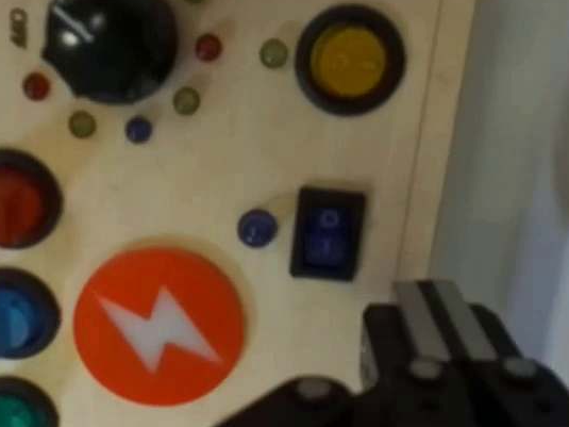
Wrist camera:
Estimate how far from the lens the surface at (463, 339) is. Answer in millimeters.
Close to 144 mm.
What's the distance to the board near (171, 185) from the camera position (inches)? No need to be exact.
7 in.
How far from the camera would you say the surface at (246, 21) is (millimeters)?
It's roughly 163 mm from the lens.
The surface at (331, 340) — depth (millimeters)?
The camera is 184 mm from the surface at (331, 340).
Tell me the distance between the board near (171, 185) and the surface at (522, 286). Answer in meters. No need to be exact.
About 0.10 m, straight-line.
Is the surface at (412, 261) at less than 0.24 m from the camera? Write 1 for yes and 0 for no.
1
